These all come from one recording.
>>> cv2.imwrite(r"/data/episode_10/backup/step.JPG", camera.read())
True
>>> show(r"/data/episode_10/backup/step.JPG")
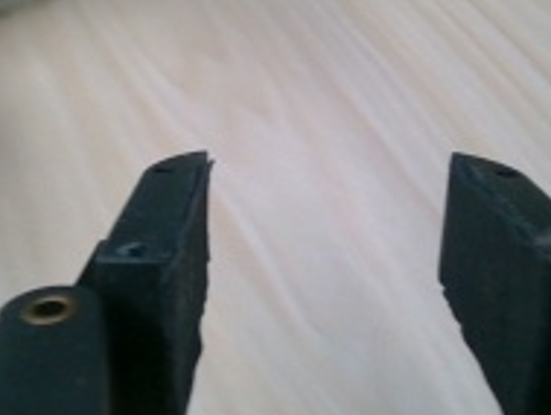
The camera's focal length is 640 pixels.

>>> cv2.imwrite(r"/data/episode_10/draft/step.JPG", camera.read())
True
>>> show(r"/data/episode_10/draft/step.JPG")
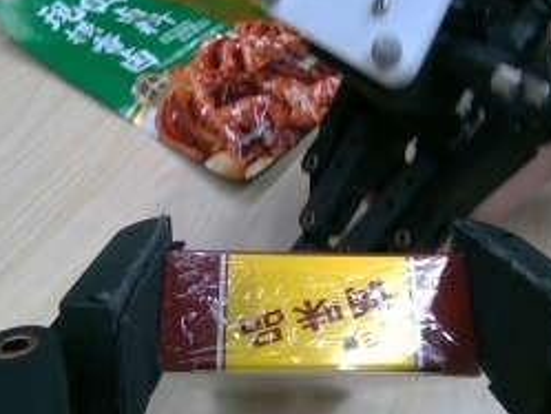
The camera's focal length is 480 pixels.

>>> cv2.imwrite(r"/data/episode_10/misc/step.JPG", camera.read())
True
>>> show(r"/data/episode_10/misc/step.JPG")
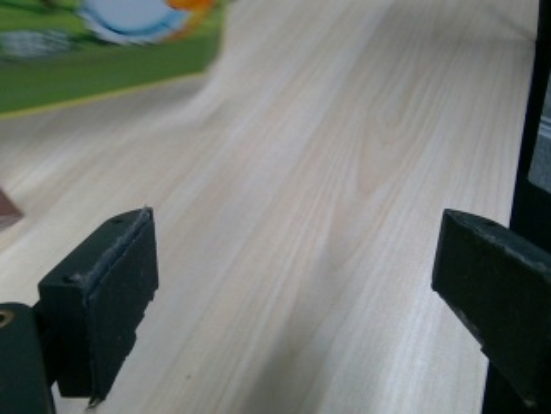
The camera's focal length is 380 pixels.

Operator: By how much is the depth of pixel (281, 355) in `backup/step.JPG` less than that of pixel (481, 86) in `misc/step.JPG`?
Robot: 3.8 centimetres
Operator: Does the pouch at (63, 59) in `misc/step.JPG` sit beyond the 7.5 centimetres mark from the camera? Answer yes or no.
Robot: yes
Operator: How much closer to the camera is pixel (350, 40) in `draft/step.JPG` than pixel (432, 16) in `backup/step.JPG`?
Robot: 16.3 centimetres
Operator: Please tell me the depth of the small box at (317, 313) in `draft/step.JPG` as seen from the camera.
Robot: ~7.8 centimetres
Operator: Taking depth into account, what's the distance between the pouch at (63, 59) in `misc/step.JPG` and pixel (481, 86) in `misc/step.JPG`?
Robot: ~23.3 centimetres
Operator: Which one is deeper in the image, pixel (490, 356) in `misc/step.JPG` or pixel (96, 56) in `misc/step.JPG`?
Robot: pixel (96, 56) in `misc/step.JPG`
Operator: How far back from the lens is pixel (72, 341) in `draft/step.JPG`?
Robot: ~6.4 centimetres
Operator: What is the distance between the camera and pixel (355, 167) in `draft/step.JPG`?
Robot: ~18.0 centimetres
